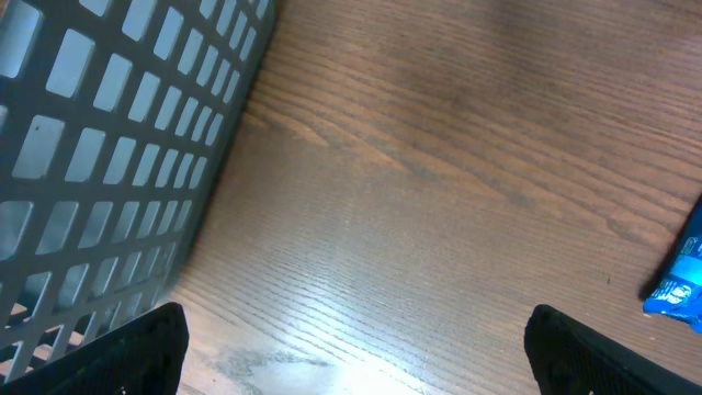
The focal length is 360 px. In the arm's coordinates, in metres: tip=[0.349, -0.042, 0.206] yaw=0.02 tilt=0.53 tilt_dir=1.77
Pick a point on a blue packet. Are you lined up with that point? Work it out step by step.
Blue packet: at (674, 301)
Going straight down, the gripper lands at: (377, 253)
Offset right in the image: about 0.224 m
Offset up in the image: about -0.030 m
Image right, in the arm's axes = (cos(yaw), sin(yaw)) = (cos(0.02), sin(0.02)) = (1.000, 0.020)
Image up, in the arm's axes = (-sin(yaw), cos(yaw)) = (-0.020, 1.000)
Move = offset right * image right + offset up * image up = 0.224 * (1.000, 0.020) + (-0.030) * (-0.020, 1.000) = (0.225, -0.026) m
Target = tip + move = (0.349, -0.042) + (0.225, -0.026) = (0.574, -0.068) m
Length of the move = sqrt(0.225^2 + (-0.026)^2) = 0.226 m
Lined up (within 0.02 m)? 0.226 >= 0.02, so no
